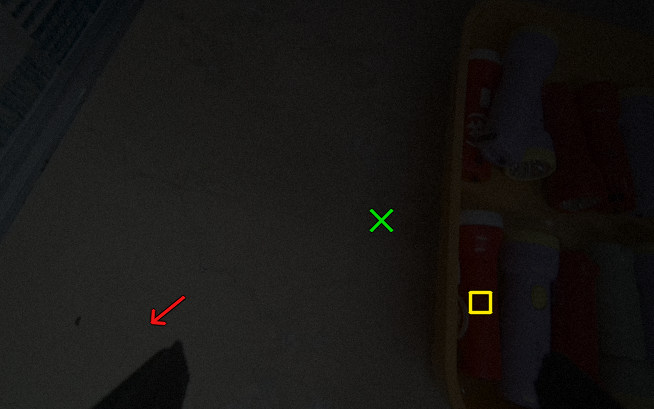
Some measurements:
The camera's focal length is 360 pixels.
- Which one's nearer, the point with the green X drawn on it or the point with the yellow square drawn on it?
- The point with the yellow square drawn on it.
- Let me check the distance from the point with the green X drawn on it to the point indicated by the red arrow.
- 7.5 in.
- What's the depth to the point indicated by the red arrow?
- 11.5 in.
